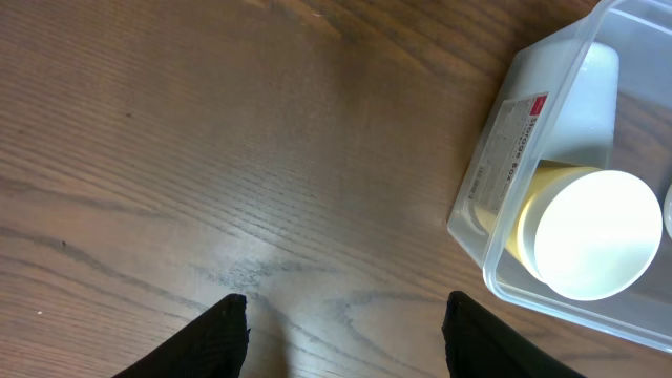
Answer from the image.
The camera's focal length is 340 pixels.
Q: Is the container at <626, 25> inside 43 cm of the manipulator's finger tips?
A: Yep.
